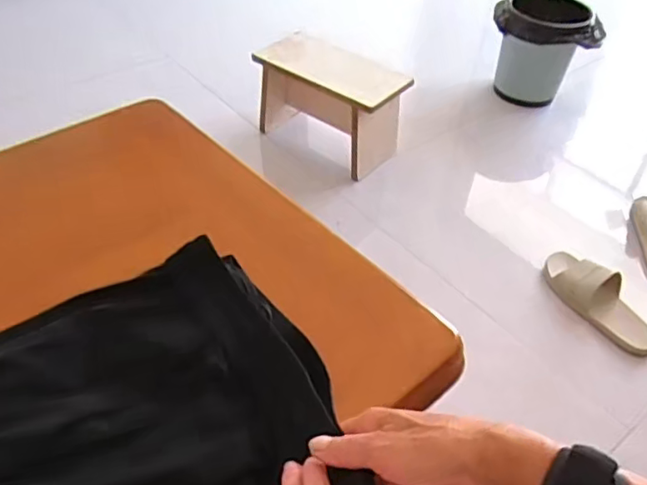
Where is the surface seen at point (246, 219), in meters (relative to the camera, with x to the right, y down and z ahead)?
(-0.083, -0.025, 0.643)

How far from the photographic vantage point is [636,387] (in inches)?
42.30

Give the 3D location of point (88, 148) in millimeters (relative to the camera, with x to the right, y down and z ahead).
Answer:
(-268, -107, 679)

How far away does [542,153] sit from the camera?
5.804 ft

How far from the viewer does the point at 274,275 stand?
1.961 feet

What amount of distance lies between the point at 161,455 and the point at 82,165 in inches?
13.94

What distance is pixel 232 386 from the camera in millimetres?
486

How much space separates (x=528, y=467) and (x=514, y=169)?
164.8 centimetres

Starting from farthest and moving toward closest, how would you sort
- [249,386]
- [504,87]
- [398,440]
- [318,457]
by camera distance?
[504,87], [249,386], [318,457], [398,440]

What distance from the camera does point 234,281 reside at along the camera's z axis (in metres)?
0.545

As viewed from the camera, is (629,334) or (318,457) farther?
(629,334)

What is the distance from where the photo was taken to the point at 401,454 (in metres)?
0.343

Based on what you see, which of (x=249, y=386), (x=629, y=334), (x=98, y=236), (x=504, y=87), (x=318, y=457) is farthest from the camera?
(x=504, y=87)

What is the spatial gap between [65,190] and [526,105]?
55.72 inches

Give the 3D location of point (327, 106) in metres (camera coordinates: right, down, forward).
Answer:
(0.009, -0.339, 1.480)

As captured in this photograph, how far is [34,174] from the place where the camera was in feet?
2.111

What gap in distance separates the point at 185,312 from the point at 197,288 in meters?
0.025

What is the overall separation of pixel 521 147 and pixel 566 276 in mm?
736

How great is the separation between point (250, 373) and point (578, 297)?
2.805ft

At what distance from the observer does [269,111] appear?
1.509m

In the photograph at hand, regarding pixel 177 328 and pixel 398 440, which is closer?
pixel 398 440

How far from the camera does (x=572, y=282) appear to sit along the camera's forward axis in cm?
115.9

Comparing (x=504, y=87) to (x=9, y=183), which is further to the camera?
(x=504, y=87)
